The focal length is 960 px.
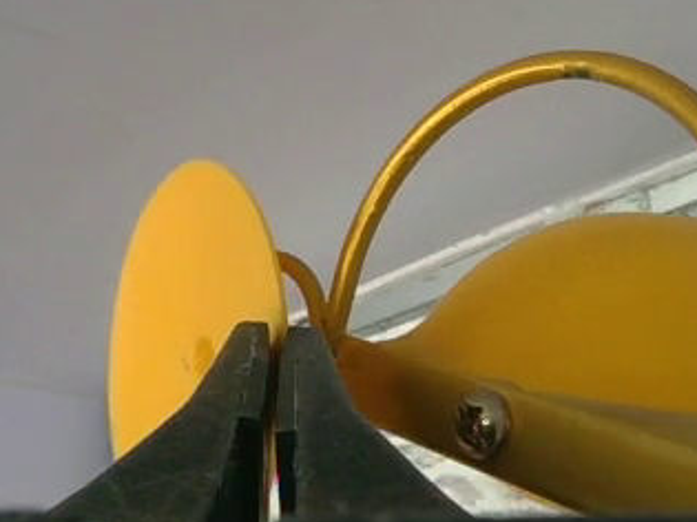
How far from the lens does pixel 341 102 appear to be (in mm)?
446

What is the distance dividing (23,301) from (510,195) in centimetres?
37.7

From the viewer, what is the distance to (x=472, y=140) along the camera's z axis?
1.626 feet

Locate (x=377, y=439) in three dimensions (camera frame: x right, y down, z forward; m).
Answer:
(0.003, 0.018, 0.097)

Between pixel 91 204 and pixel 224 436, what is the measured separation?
0.467m

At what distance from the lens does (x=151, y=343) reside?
174 mm

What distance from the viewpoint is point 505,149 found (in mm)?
509

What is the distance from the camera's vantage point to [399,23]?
1.266 ft

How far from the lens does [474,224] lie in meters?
0.611

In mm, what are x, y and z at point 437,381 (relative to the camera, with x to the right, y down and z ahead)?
(13, 18, 146)

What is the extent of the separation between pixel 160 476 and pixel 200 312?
0.081m

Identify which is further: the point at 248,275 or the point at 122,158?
the point at 122,158

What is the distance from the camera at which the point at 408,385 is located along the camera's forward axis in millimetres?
149

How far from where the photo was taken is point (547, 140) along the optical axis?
50.0 centimetres

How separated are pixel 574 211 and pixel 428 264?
0.390 feet

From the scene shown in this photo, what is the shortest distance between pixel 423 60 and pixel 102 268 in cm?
32.3

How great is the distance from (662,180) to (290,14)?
0.248 meters

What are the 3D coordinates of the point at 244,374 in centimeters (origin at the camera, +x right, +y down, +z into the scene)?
(-1.3, 1.4, 11.8)

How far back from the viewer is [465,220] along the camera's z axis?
605 mm
